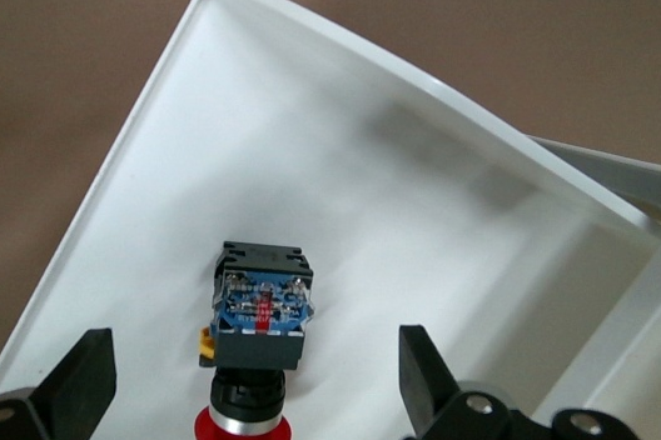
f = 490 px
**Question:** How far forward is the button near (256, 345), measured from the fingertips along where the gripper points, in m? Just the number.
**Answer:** 0.010

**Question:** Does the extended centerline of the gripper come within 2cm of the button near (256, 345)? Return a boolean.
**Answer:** True

